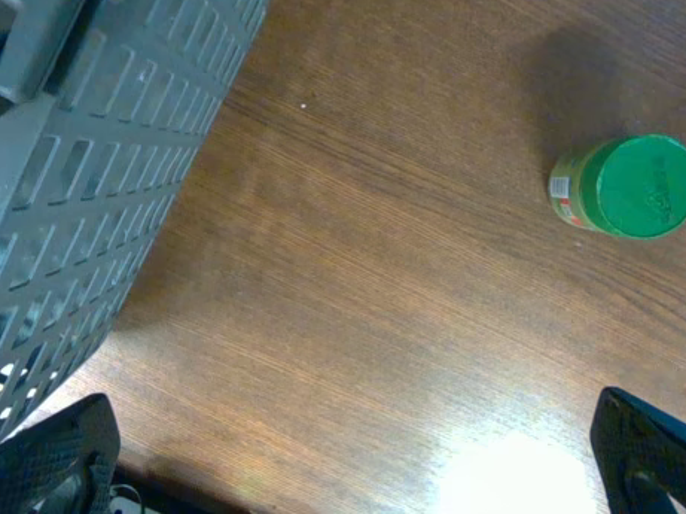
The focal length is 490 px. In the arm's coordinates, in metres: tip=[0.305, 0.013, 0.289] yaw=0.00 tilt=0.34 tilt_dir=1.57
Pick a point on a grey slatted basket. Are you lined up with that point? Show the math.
Grey slatted basket: pixel (70, 169)
Going straight down, the gripper lands at: (357, 247)
Error right in the image ≈ -0.109 m
Error up in the image ≈ 0.052 m
Image right, in the arm's axes = (cos(yaw), sin(yaw)) = (cos(0.00), sin(0.00)) = (1.000, 0.000)
Image up, in the arm's axes = (-sin(yaw), cos(yaw)) = (0.000, 1.000)
Move = error right × image right + error up × image up = -0.109 × (1.000, 0.000) + 0.052 × (0.000, 1.000) = (-0.109, 0.052) m
New position = tip + move = (0.305, 0.013) + (-0.109, 0.052) = (0.196, 0.065) m
Distance to move = √((-0.109)² + 0.052²) = 0.121 m
Lined up (within 0.02 m)? 0.121 ≥ 0.02, so no
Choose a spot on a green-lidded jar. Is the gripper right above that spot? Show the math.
Green-lidded jar: pixel (622, 186)
Going straight down, the gripper lands at: (357, 247)
Error right in the image ≈ 0.167 m
Error up in the image ≈ 0.050 m
Image right, in the arm's axes = (cos(yaw), sin(yaw)) = (cos(0.00), sin(0.00)) = (1.000, 0.000)
Image up, in the arm's axes = (-sin(yaw), cos(yaw)) = (0.000, 1.000)
Move = error right × image right + error up × image up = 0.167 × (1.000, 0.000) + 0.050 × (0.000, 1.000) = (0.167, 0.050) m
New position = tip + move = (0.305, 0.013) + (0.167, 0.050) = (0.472, 0.063) m
Distance to move = √(0.167² + 0.050²) = 0.174 m
Lined up (within 0.02 m)? 0.174 ≥ 0.02, so no
